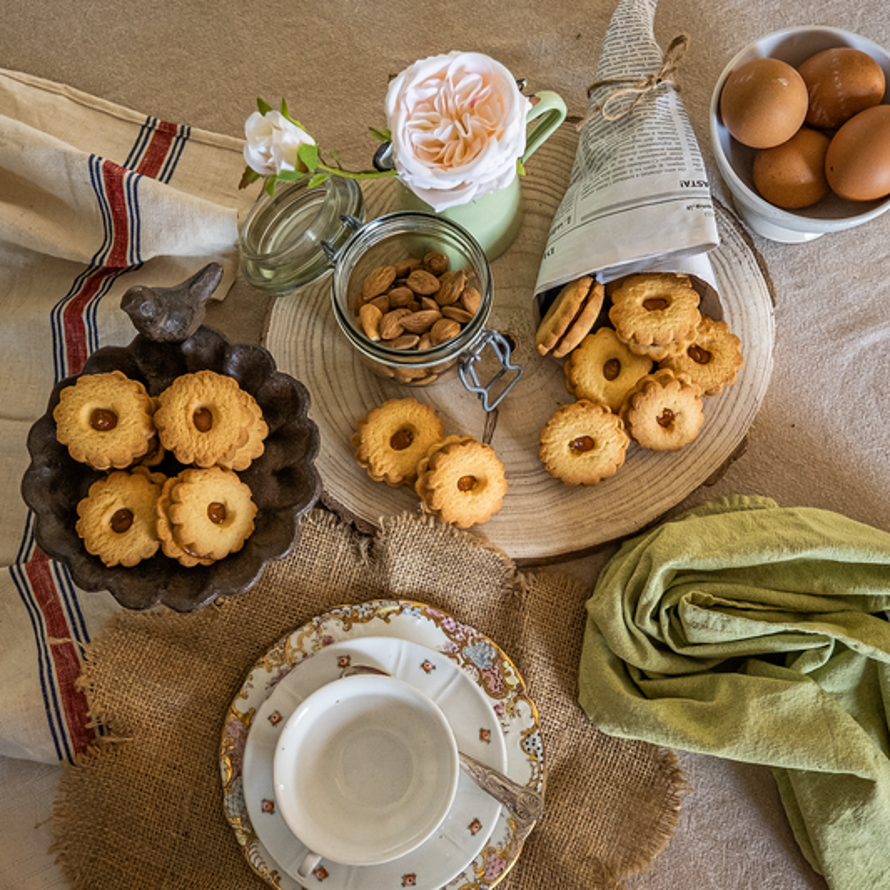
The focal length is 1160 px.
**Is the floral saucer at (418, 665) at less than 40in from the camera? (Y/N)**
Y

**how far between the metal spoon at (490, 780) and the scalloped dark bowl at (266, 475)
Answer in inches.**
Estimated: 7.9in.

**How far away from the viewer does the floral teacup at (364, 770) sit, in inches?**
That's 24.6in.

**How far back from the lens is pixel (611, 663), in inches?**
Close to 25.7in.

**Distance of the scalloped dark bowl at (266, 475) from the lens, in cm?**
It's about 60.3cm away.

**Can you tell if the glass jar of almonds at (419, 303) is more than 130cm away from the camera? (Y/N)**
N

